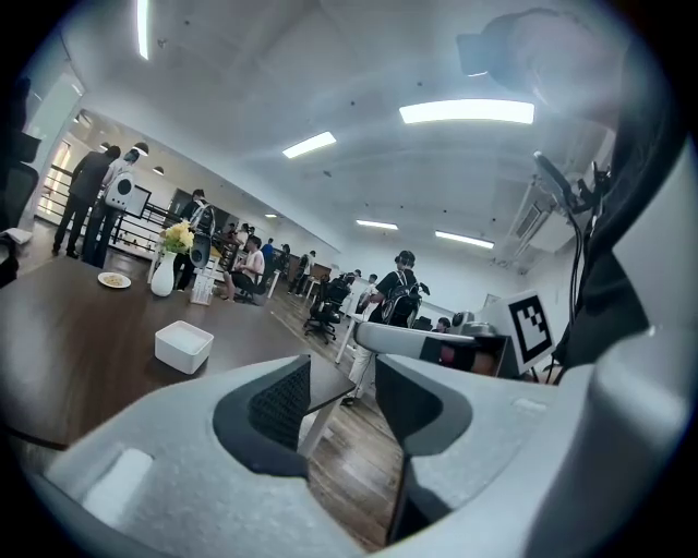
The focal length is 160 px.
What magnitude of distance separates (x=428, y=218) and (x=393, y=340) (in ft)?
14.735

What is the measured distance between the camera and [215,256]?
2186mm

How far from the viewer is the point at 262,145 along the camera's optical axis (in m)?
2.928

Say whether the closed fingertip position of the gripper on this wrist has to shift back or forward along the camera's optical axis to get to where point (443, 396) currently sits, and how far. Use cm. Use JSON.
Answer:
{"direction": "back", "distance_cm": 6.2}

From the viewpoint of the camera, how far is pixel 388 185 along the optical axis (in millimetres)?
3322

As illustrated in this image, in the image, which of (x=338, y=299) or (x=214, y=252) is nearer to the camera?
(x=214, y=252)

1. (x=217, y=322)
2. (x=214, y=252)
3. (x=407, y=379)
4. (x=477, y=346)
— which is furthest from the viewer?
(x=214, y=252)

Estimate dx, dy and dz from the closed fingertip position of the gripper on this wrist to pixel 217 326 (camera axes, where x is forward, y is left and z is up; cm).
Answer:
(46.6, 54.6, -15.7)

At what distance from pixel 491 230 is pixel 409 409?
176.85 inches

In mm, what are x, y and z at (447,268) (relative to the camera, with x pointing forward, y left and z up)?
(4116, -2819, 220)

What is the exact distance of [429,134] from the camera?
1.781 metres

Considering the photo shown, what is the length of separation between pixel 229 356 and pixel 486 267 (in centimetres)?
521.5

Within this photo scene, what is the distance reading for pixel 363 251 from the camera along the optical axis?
17.386ft

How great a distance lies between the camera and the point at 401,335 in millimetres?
125

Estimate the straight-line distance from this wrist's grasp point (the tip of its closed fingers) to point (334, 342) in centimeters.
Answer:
310.5

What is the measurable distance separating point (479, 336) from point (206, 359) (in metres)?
0.622

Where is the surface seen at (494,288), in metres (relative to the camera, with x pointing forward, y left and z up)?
(3.418, -3.876, -0.304)

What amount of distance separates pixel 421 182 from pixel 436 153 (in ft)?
2.594

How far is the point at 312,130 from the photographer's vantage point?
2420 millimetres

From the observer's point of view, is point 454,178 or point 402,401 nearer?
point 402,401

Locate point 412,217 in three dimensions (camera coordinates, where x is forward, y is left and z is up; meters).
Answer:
(4.065, -1.791, 1.580)

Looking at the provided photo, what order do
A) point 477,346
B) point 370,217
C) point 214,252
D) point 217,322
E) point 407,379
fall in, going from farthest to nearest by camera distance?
1. point 370,217
2. point 214,252
3. point 217,322
4. point 477,346
5. point 407,379

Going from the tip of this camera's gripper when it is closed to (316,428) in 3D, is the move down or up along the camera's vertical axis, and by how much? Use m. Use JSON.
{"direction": "down", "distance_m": 0.611}

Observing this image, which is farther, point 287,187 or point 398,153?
point 287,187

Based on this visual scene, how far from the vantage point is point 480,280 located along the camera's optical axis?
364.0cm

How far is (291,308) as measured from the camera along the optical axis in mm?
3857

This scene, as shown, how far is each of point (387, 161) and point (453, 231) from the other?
2.464m
